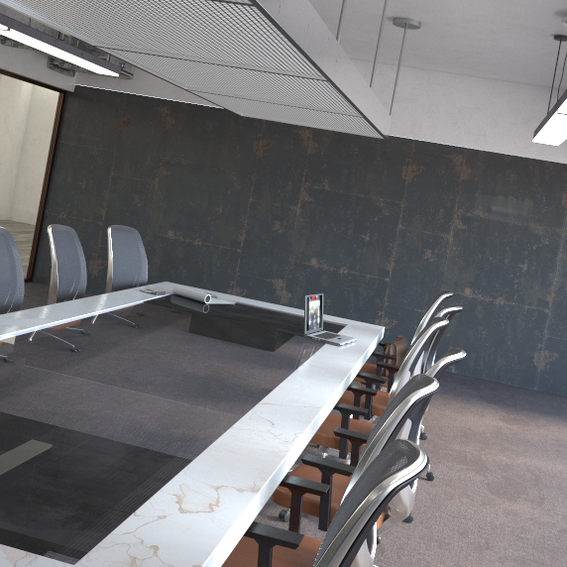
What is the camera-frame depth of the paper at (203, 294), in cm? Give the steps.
Opposite edges: (171, 289), (235, 303)
Actual size parallel to the image plane ≈ 51.1 cm
Size in pixels = √((235 - 171)² + (303 - 289)²) = 66 px
Focal length ≈ 880 px
Depth = focal length · actual size / size in pixels = 880 · 51.1 / 66 = 681.3 cm
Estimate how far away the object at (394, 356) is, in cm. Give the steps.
Opposite edges: (407, 339), (388, 376)
Actual size parallel to the image plane ≈ 31.6 cm
Size in pixels = √((407 - 388)² + (376 - 339)²) = 42 px
Depth = focal length · actual size / size in pixels = 880 · 31.6 / 42 = 662.1 cm
